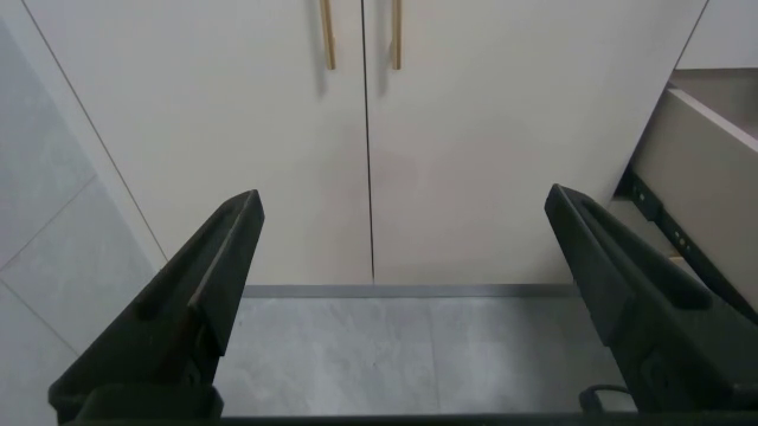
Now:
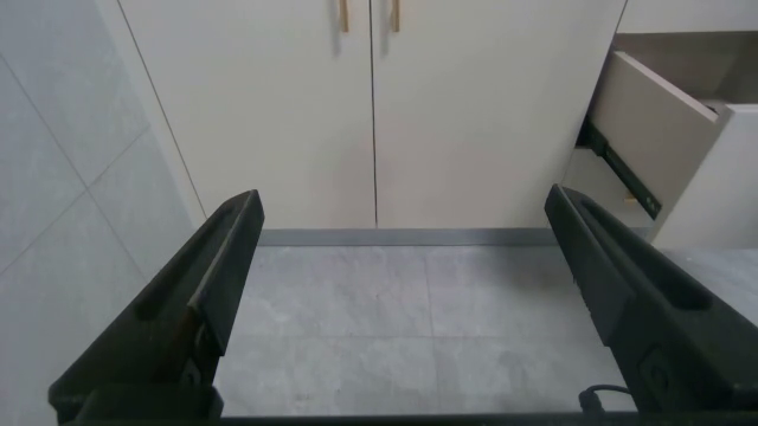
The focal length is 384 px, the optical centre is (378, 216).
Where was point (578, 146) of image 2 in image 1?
[618, 196]
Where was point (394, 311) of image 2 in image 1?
[395, 385]
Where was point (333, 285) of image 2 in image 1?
[323, 349]
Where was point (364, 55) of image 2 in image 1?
[356, 94]
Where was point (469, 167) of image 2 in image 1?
[484, 219]
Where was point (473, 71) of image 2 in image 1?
[493, 113]
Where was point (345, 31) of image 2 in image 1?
[331, 68]
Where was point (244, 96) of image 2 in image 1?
[209, 142]
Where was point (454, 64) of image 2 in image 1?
[469, 105]
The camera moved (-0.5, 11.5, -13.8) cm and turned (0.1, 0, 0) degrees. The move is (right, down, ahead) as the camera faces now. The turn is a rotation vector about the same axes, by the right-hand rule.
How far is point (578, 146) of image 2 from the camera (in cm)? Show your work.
In image 1: (618, 196)
Lens distortion: small
Without the rotation = (618, 196) rotated by (-0.1, 0, 0) degrees = (618, 197)
Shift in y = 197 - 146 = 51 px
Pixels from centre = 197 - 216 = -19 px
Depth = (focal length * move down - pixels from centre * move ahead) / shift = (384 * 11.5 - (-19) * (-13.8)) / 51 = (4416 - 262.2) / 51 = 4153.8 / 51 = 81.4 cm
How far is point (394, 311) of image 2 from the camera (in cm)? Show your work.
In image 1: (395, 385)
Lens distortion: small
Without the rotation = (395, 385) rotated by (-0.1, 0, 0) degrees = (395, 386)
Shift in y = 386 - 311 = 75 px
Pixels from centre = 386 - 216 = 170 px
Depth = (focal length * move down - pixels from centre * move ahead) / shift = (384 * 11.5 - 170 * (-13.8)) / 75 = (4416 - (-2346)) / 75 = 6762 / 75 = 90.2 cm
